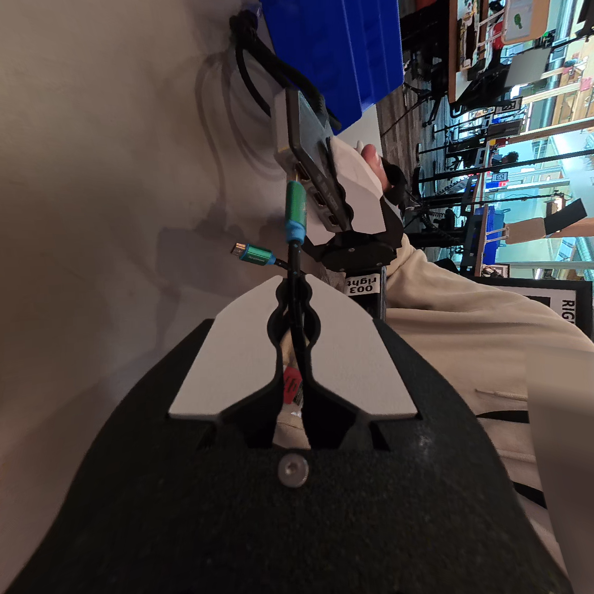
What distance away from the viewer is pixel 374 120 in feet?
1.945

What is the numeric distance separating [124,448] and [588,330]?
0.853 metres

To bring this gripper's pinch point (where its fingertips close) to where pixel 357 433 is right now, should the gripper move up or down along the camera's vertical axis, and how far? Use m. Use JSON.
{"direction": "down", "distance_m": 0.042}

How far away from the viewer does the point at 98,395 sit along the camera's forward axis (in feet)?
0.653

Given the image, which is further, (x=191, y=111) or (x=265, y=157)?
(x=265, y=157)

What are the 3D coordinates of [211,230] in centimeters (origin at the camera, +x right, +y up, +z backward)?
(-9.2, 7.2, -26.9)

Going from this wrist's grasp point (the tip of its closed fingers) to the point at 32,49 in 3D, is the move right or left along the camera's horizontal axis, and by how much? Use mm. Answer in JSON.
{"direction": "left", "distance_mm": 165}

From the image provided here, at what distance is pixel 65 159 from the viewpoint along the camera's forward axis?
0.173m

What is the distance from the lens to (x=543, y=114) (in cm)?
449.8

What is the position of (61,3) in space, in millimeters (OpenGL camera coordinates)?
(-156, 195, -166)

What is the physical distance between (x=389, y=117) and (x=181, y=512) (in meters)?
3.218

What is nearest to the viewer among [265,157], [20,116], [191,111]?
[20,116]

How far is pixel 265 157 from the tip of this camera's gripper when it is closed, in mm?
252

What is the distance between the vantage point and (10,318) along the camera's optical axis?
159mm

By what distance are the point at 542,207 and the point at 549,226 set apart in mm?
2581

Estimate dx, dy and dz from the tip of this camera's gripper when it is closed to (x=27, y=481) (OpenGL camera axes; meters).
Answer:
(-0.183, -0.136, -0.028)

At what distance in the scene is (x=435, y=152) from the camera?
434.4cm

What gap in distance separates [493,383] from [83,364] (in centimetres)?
48.9

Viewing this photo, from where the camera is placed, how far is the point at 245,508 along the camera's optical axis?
0.044m

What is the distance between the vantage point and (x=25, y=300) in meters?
0.163

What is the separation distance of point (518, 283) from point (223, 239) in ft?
2.550

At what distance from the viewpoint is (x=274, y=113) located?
0.136 metres

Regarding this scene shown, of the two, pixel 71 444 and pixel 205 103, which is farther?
pixel 205 103

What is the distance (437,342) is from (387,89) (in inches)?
17.73

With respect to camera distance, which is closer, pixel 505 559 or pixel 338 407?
pixel 505 559

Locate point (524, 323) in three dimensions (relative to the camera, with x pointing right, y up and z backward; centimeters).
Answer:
(35.5, -4.2, -39.0)

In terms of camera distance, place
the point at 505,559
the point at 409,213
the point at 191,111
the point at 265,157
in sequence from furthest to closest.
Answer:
the point at 409,213
the point at 265,157
the point at 191,111
the point at 505,559
